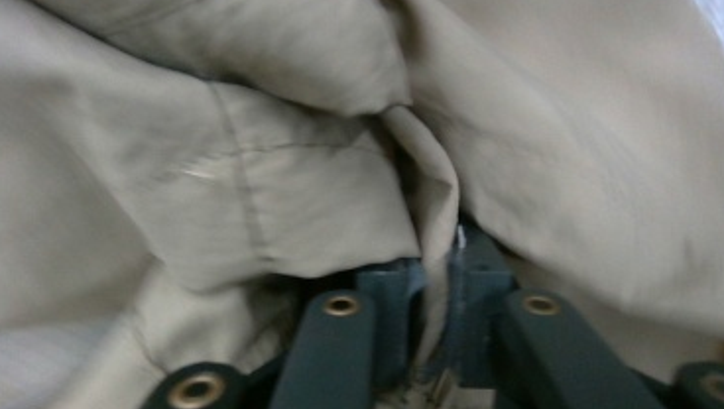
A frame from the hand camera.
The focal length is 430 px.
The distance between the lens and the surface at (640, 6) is 12.7cm.
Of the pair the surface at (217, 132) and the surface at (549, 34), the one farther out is the surface at (549, 34).
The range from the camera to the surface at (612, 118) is 11.2cm.
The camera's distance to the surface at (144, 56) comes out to 7.6cm.
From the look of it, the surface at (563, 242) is 8.8cm from the camera.
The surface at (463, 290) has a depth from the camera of 7.6cm.
